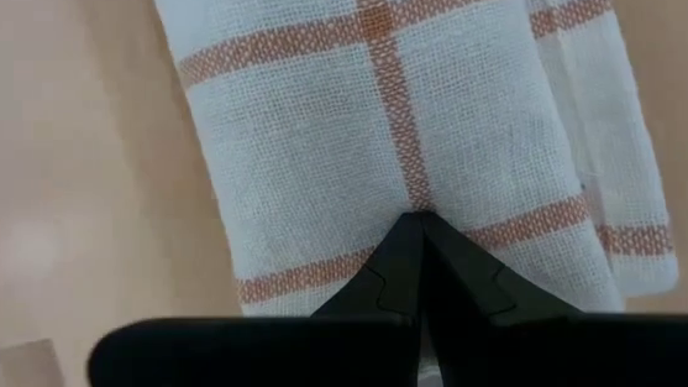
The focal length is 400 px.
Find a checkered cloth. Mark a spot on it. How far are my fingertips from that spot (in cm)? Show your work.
Where the fingertips would meet: at (427, 234), depth ≈ 10.9 cm
Checkered cloth: at (404, 69), depth ≈ 10.1 cm
Ahead = object depth - fingertip depth = 10.1 - 10.9 = -0.8 cm
Right of the fingertips ≈ -0.7 cm
Down from the fingertips ≈ -4.3 cm
Straight-line distance = √(ahead² + right² + down²) = √((-0.8)² + (-0.7)² + (-4.3)²) = 4.4 cm
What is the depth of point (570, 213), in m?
0.10
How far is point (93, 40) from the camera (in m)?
0.11
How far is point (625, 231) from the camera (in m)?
0.11
